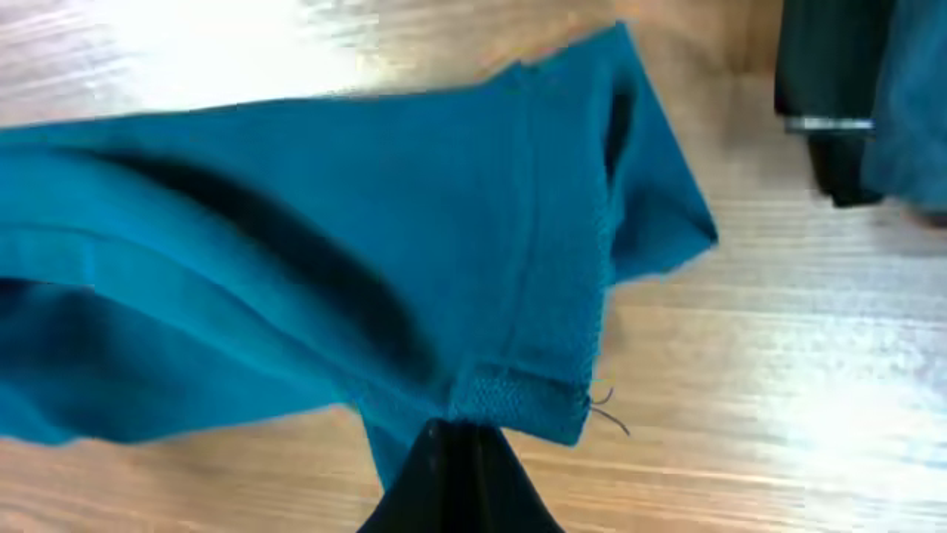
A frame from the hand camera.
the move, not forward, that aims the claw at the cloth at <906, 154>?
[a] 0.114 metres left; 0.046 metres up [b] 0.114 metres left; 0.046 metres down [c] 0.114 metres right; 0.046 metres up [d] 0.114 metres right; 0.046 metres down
[c]
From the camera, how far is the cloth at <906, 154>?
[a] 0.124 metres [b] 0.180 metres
[a]
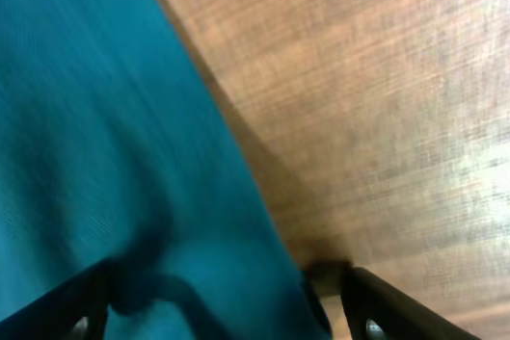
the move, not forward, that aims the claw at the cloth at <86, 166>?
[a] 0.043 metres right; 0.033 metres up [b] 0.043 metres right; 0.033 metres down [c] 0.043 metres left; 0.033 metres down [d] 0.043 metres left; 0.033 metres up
[d]
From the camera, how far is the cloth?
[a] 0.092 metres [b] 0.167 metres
[a]
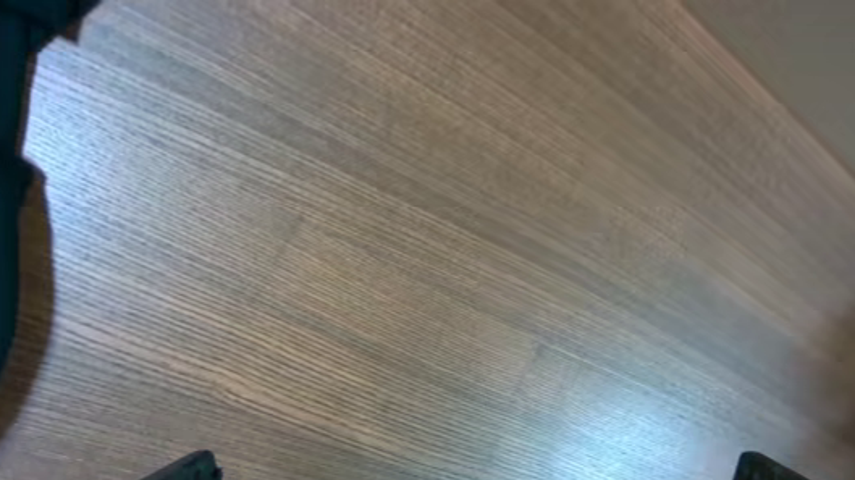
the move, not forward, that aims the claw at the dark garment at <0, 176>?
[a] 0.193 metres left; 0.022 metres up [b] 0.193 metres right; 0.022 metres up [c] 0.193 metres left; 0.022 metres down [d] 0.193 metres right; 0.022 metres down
[a]
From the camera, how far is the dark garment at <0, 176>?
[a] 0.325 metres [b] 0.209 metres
[b]
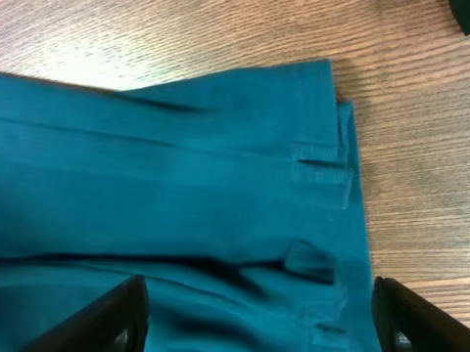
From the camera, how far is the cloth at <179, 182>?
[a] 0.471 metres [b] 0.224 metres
[b]
